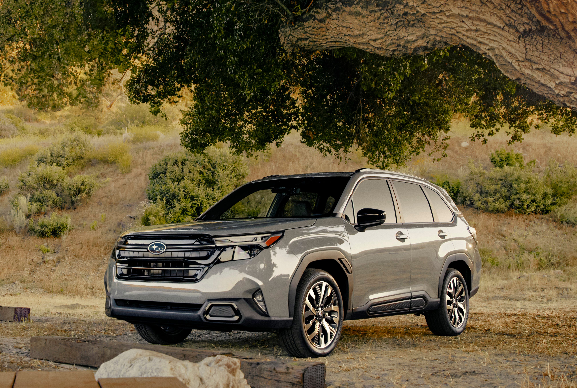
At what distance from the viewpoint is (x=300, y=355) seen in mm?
5534

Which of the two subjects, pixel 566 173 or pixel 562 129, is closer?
pixel 562 129

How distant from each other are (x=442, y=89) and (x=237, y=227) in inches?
411

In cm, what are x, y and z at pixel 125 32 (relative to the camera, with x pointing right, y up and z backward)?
(-314, 311, -1142)

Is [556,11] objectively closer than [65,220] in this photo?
Yes

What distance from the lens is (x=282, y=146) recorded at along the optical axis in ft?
104

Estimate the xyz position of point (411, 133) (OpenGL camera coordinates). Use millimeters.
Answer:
(3062, 1499, -14746)

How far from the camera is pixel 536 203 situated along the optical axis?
24.4 meters

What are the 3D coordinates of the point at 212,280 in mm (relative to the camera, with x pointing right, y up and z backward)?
(-673, -773, -5243)

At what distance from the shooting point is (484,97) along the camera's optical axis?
1486 cm

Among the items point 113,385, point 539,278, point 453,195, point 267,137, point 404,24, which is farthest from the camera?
point 453,195

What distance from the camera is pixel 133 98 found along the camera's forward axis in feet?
44.1

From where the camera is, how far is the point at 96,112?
4766cm

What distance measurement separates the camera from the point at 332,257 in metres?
5.85

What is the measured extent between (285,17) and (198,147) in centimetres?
474

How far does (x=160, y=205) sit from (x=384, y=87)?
11025mm

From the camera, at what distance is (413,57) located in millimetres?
11596

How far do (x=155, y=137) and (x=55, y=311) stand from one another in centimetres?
2547

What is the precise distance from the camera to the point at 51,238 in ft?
66.5

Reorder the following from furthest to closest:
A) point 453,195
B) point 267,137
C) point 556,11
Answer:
point 453,195
point 267,137
point 556,11

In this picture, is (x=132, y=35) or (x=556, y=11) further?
(x=132, y=35)

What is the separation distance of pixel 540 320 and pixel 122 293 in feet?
22.5

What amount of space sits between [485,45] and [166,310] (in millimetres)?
5226
